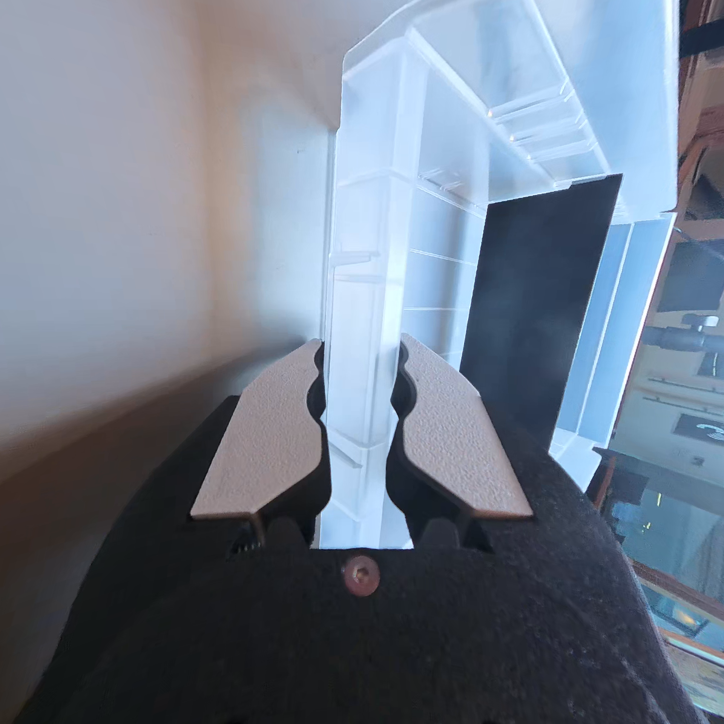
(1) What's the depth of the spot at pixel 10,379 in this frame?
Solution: 8.1 cm
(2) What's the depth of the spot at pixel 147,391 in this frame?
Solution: 10.4 cm
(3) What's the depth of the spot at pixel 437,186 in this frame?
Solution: 18.1 cm
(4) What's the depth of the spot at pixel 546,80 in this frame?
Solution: 10.2 cm
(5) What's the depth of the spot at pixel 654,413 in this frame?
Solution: 436.1 cm
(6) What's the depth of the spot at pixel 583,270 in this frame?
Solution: 17.7 cm
